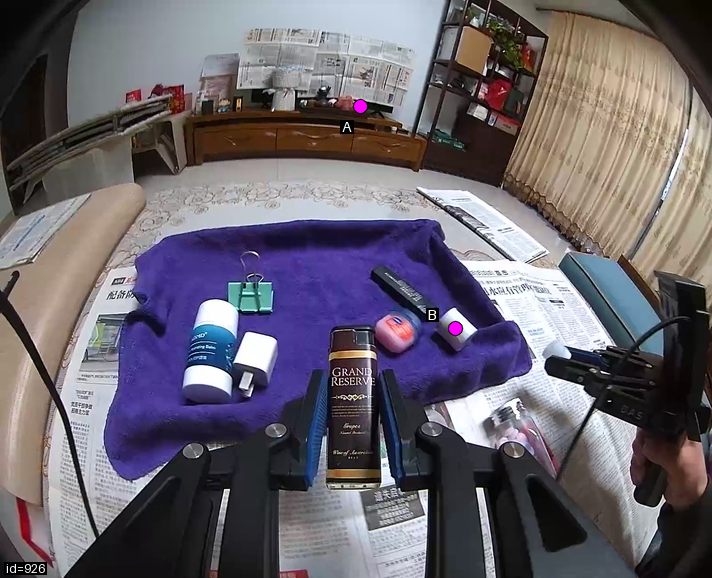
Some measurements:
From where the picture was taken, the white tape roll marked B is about 9.2 inches away.
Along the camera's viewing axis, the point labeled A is 62.9 inches out.
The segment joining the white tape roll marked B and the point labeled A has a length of 79.9 inches.
